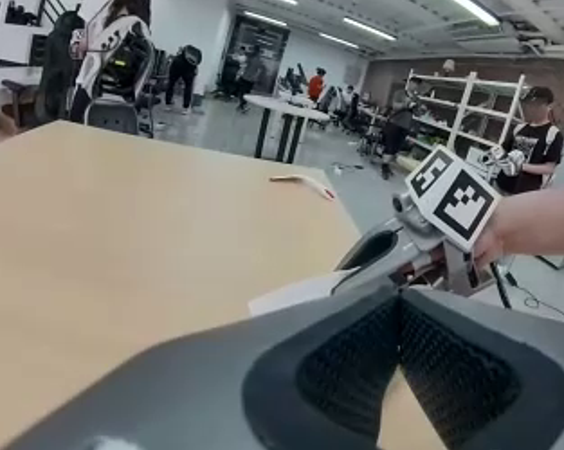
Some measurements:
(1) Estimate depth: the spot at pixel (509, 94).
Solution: Estimated at 250 centimetres.
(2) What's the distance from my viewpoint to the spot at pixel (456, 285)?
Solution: Estimated at 25 centimetres.
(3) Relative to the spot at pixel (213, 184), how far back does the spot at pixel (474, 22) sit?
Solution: Roughly 176 centimetres farther from the camera.
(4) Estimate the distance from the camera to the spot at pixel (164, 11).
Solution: Approximately 467 centimetres.
